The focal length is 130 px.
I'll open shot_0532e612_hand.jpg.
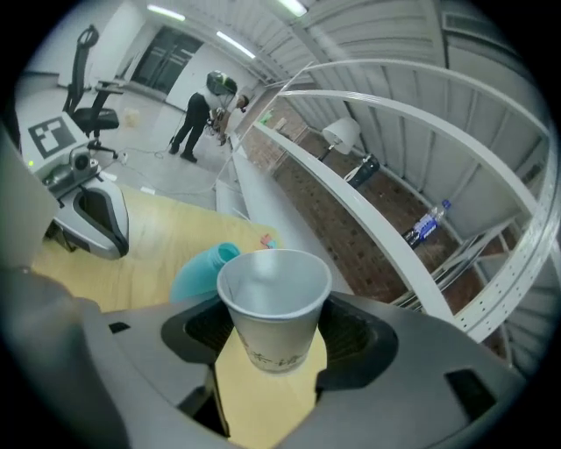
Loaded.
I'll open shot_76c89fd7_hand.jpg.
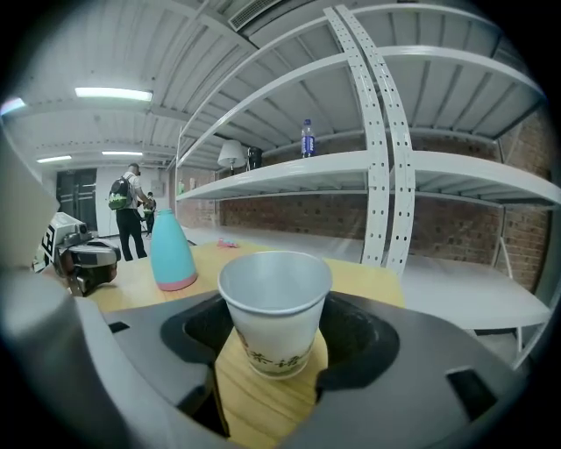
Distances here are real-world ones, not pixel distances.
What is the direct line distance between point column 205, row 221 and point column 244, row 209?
~3.9 feet

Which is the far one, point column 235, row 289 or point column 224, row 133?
point column 224, row 133

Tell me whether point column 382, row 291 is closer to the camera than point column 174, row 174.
yes

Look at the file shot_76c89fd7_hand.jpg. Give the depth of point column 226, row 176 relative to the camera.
~5.8 feet

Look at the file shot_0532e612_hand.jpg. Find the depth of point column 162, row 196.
~0.8 feet

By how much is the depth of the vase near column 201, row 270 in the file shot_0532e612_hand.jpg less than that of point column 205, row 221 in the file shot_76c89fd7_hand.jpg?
7.3 feet

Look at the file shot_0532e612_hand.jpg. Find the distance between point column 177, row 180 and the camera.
~4.6 feet

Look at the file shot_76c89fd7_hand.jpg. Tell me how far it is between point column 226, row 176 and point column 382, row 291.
~6.6 feet

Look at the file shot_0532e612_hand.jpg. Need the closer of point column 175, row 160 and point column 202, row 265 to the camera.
point column 202, row 265

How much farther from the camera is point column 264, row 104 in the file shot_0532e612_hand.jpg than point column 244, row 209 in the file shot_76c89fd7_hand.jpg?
5.4 feet

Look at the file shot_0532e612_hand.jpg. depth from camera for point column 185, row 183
~4.7 feet

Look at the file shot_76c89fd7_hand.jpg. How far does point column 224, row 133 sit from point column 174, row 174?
~14.8 feet

